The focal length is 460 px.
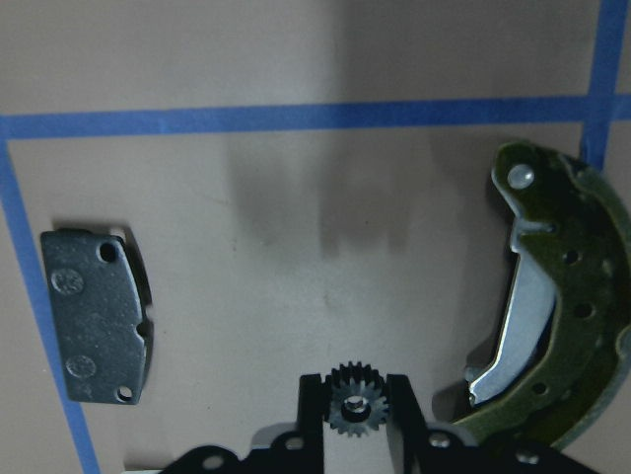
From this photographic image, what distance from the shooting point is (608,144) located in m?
0.180

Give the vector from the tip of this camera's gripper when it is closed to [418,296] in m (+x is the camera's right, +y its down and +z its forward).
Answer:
(0.033, -0.031, 0.046)

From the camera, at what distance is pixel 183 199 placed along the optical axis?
193mm

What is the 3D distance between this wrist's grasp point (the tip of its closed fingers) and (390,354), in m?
0.063

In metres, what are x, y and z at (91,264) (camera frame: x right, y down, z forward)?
(-0.097, 0.011, 0.196)

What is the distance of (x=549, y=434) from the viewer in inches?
7.97

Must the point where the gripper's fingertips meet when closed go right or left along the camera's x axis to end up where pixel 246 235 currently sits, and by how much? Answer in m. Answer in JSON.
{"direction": "left", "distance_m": 0.043}

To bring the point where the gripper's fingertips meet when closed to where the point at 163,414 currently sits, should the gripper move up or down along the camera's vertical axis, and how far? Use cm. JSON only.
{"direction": "down", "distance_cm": 3.4}

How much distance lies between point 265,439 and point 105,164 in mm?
133

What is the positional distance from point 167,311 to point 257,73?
0.115 m

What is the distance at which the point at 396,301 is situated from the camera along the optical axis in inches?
8.19

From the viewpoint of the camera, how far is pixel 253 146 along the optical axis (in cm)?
18.4

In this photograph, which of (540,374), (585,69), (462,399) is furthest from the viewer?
(462,399)

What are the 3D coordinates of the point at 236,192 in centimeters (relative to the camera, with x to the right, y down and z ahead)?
(-3.4, -2.0, 19.1)

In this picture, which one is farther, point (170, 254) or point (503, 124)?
point (170, 254)

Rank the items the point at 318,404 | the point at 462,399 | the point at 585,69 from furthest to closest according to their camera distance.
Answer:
1. the point at 462,399
2. the point at 585,69
3. the point at 318,404

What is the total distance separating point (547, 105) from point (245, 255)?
13.6 centimetres

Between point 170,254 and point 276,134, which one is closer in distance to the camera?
point 276,134

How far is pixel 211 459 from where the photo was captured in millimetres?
105

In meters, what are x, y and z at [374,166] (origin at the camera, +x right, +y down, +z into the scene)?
(0.023, -0.029, 0.185)

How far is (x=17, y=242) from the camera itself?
20.3 cm

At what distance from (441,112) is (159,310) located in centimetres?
15.2

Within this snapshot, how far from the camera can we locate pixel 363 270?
7.98 inches

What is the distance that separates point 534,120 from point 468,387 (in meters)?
0.121

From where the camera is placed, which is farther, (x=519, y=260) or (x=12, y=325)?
(x=12, y=325)

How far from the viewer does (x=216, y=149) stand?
0.185 metres

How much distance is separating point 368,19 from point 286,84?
38 mm
